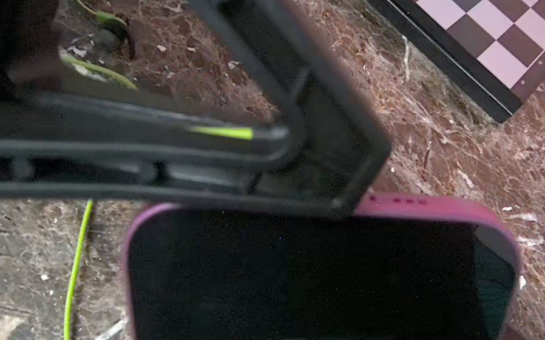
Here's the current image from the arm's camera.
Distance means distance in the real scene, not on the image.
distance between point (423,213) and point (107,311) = 19.4 centimetres.
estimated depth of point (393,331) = 7.4 centimetres.
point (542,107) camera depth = 33.5 centimetres.
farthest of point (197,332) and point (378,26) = Point (378,26).
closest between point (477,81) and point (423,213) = Point (423,213).
